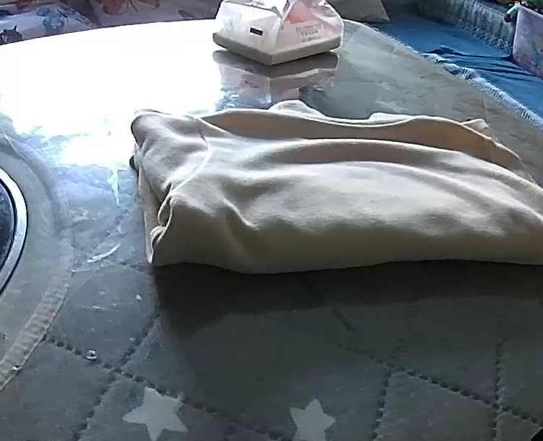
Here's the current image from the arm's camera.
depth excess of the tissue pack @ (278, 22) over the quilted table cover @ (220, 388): 29 centimetres.
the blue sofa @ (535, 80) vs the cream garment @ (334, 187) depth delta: 152 centimetres.
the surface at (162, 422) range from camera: 19 centimetres.
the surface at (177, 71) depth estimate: 48 centimetres.
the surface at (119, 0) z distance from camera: 169 centimetres.
